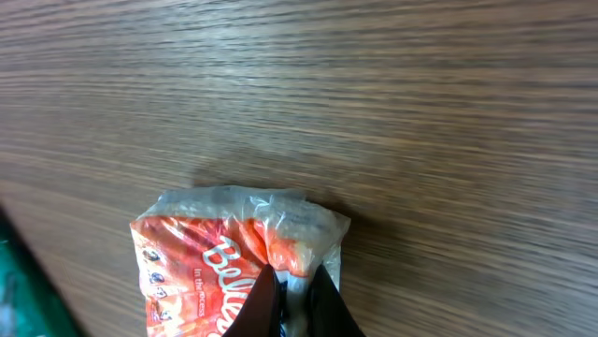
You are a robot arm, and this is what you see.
Depth estimate for pixel (188,184), please. (in meters) No need to be exact. Just the number.
0.12
Depth estimate for pixel (254,298), please. (in meters) No need to be exact. Just the number.
0.07
Depth estimate for pixel (150,285), please. (in meters) No need to be exact. Just the number.
0.11
Depth estimate for pixel (90,198), please. (in meters) No need to be exact. Just the number.
0.15
